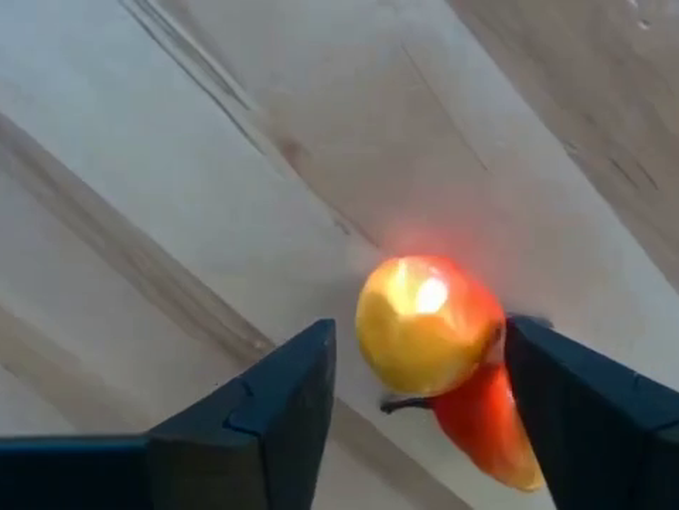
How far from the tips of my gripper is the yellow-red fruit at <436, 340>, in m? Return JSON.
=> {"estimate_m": 0.016}
